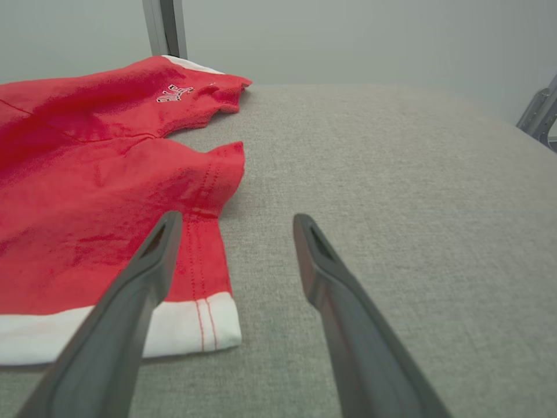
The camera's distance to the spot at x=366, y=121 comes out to 294 mm.
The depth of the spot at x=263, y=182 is 204 mm.
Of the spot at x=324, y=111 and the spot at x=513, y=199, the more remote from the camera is the spot at x=324, y=111.
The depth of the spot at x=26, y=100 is 174 mm.
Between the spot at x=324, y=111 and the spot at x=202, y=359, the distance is 265 mm.
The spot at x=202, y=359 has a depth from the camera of 119 mm.
